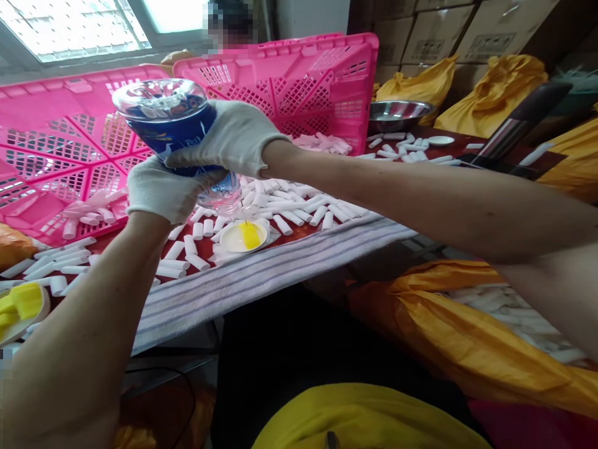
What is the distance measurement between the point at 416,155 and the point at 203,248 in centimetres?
71.2

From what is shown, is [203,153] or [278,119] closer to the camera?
[203,153]

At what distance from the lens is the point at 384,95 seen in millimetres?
1368

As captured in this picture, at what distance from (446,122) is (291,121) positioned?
1076 mm

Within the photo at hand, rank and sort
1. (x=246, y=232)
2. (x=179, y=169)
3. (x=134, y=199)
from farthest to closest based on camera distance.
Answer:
(x=246, y=232)
(x=179, y=169)
(x=134, y=199)

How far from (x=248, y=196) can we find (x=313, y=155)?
35.5 cm

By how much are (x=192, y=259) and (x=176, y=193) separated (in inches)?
9.67

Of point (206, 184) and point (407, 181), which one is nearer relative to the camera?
point (407, 181)

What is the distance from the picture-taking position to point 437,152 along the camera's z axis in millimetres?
702

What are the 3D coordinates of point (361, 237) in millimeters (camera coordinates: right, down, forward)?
(121, 34, 397)

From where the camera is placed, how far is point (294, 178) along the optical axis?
179 millimetres

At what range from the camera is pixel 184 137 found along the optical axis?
0.17 m

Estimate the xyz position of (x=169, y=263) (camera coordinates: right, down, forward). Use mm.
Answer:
(-258, 103, 363)

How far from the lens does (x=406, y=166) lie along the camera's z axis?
0.525 feet

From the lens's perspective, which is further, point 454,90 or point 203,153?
point 454,90

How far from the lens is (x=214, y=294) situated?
1.046 ft

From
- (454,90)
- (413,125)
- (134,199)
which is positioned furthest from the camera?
(454,90)

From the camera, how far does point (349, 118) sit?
0.64 m

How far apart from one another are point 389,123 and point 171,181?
2.872ft

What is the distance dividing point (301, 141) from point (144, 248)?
0.70 meters

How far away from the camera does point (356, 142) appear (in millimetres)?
671

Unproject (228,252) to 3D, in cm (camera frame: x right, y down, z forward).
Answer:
(-14.3, 7.4, 38.1)

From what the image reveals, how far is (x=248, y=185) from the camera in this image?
52.7 cm
